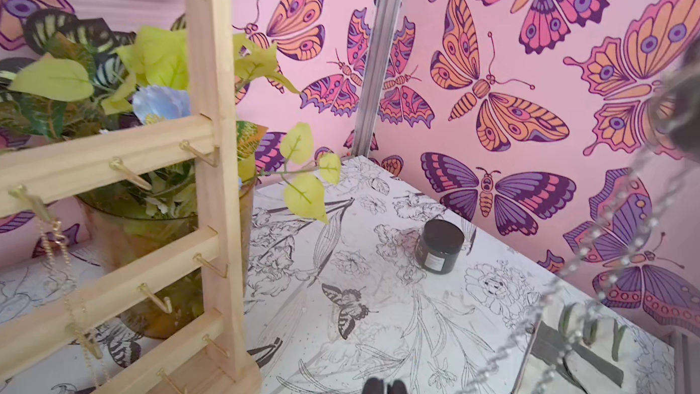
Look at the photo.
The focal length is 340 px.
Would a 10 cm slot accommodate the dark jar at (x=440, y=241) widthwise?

yes

